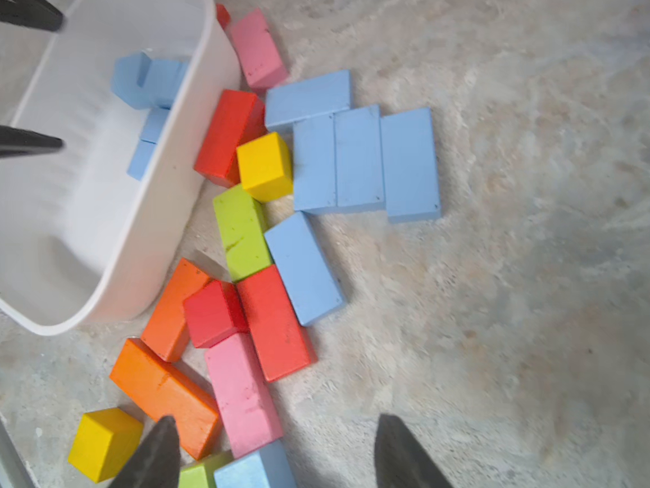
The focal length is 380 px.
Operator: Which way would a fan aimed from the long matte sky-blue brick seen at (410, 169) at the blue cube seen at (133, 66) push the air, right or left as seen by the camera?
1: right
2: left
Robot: 2: left
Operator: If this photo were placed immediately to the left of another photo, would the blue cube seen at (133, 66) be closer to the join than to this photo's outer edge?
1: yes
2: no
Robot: 2: no
